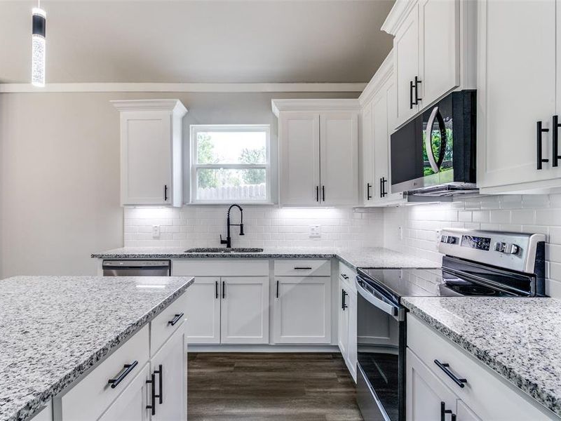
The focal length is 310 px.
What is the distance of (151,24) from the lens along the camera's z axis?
258 cm

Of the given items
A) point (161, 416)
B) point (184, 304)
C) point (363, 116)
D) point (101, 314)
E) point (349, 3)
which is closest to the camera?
point (101, 314)

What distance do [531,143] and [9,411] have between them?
4.91ft

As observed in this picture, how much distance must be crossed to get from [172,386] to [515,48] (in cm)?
193

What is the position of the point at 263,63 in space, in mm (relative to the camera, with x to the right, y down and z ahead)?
(-167, -1451, 3069)

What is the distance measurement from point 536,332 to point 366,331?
1.01 metres

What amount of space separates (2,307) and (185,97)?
2.83 metres

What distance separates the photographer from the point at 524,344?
2.72 feet

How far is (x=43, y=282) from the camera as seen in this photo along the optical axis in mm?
1582

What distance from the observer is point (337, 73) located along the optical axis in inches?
127

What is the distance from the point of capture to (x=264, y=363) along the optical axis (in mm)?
2687

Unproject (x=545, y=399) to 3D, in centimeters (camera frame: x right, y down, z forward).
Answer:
(54, 38, 61)

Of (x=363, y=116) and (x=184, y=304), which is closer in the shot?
(x=184, y=304)

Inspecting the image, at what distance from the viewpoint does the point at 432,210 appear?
233 centimetres

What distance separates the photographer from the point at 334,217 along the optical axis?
3.43 metres

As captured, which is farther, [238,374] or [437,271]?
[238,374]

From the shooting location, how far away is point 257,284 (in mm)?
2857

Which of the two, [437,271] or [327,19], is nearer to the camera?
[437,271]

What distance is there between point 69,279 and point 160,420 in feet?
2.89

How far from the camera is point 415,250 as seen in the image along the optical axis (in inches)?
101

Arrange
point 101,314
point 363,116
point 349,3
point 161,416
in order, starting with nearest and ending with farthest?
point 101,314, point 161,416, point 349,3, point 363,116

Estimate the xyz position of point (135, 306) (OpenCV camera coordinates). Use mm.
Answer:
(-548, 363, 1188)

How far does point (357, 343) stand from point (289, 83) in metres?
2.71
